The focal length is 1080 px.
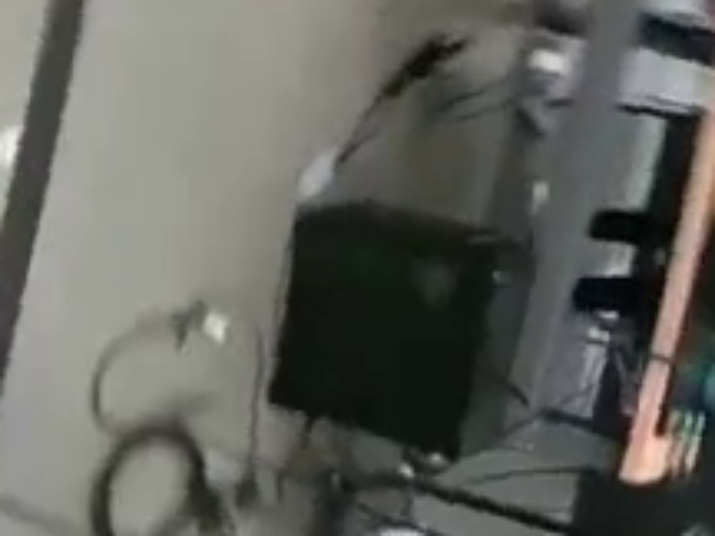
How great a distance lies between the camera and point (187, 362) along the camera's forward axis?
2.17 m

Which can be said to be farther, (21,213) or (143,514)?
(143,514)

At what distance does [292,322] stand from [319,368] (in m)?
0.12

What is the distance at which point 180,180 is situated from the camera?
2.06m

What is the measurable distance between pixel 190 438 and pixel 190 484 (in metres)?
0.10

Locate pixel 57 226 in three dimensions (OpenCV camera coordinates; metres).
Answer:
(-0.457, -0.057, 1.822)

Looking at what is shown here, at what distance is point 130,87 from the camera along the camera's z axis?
6.295ft

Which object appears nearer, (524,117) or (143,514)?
(143,514)

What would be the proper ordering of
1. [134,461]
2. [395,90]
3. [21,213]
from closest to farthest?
1. [21,213]
2. [134,461]
3. [395,90]

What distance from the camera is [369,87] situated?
2.59 m

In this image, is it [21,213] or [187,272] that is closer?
[21,213]

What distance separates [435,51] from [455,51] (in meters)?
0.09

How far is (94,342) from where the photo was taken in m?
1.94

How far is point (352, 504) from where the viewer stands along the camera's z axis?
2.69m

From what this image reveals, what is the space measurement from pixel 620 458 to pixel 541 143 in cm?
92.0

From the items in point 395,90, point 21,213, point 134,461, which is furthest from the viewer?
point 395,90

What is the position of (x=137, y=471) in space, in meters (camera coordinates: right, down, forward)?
(-0.403, 0.386, 2.089)

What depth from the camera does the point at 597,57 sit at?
2521 millimetres

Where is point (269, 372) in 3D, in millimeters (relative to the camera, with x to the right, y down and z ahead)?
(-183, 233, 2418)

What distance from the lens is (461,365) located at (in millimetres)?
2193

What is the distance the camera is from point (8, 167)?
1.72 meters

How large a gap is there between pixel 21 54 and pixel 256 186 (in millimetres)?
641

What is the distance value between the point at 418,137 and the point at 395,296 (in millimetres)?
664
